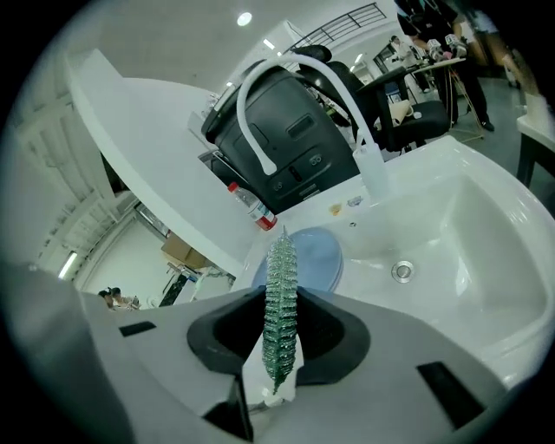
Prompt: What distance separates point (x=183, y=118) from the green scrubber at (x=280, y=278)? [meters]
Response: 2.469 m

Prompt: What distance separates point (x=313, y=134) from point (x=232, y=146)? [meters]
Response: 0.396 m

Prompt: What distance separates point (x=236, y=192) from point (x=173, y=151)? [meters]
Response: 0.338 m

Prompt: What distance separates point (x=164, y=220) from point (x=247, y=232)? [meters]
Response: 0.369 m

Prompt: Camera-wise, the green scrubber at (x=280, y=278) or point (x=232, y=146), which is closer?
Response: the green scrubber at (x=280, y=278)

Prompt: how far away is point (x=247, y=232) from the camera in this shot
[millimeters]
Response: 551 mm

